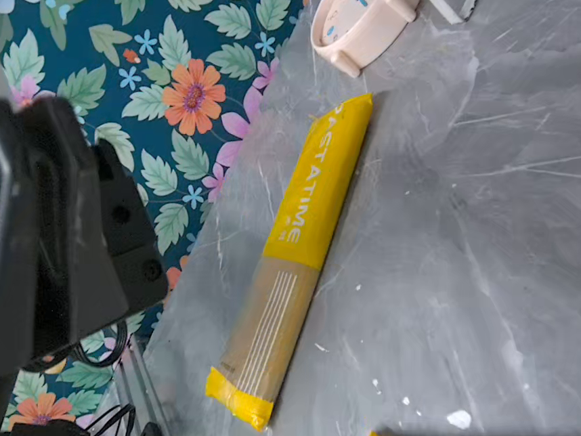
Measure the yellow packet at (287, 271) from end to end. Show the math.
True size ≈ 26.8 cm
Opposite edges: (232, 412), (355, 97)
Size in the image = √((355 - 232)² + (412 - 97)²) = 338 px
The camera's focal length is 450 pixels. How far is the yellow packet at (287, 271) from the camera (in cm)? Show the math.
Distance = focal length × true size / size in the image = 450 × 26.8 / 338 = 35.7 cm
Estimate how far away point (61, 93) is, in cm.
61.6
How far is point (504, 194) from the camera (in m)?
0.265
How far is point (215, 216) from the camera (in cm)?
62.1
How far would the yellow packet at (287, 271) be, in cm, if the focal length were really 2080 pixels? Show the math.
Distance = focal length × true size / size in the image = 2080 × 26.8 / 338 = 164.9 cm
